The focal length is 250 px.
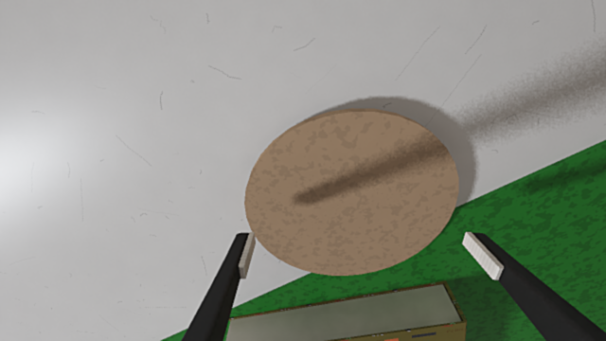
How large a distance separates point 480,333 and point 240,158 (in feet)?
0.777

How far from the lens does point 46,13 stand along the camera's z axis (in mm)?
83

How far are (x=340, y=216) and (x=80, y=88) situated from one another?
0.402ft

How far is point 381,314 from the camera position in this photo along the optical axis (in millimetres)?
157

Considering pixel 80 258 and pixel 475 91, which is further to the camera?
pixel 80 258

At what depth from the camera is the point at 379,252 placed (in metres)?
0.139

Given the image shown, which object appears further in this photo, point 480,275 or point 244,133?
point 480,275

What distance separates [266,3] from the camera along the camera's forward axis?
0.081 metres

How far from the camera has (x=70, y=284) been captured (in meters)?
0.166

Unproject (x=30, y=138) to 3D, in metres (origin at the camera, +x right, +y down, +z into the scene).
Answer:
(-0.119, -0.014, 0.108)

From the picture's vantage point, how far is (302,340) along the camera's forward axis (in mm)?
159

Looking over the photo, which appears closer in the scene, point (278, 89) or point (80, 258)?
point (278, 89)

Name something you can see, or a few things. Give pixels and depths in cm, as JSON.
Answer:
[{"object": "coaster", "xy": [351, 191], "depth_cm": 11.6}]

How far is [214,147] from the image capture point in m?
0.110

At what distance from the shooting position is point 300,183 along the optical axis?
0.371ft

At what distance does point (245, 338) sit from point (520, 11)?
0.729 feet

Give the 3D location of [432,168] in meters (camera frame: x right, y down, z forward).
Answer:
(0.057, -0.001, 0.108)
